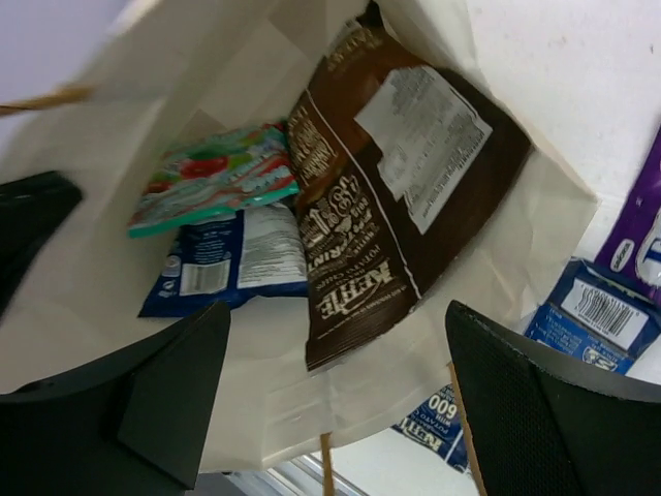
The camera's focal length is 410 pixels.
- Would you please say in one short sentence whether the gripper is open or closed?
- The gripper is open.
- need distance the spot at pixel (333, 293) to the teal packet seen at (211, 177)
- 168 mm.
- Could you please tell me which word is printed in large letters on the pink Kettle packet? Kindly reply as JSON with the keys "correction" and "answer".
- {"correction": "There is no pink Kettle packet; the large one is brown.", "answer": "KETTLE"}
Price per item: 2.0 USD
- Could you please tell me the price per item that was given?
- 2.0 USD
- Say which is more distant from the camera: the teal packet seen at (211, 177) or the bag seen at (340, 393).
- The teal packet.
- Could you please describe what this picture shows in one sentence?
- A pale paper bag holds a brown Kettle packet, a blue-and-white packet and a teal packet, with more packets lying on a white surface outside it and black gripper jaws in the foreground.
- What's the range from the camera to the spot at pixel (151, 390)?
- 89 mm.
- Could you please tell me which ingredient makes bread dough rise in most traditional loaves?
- Yeast
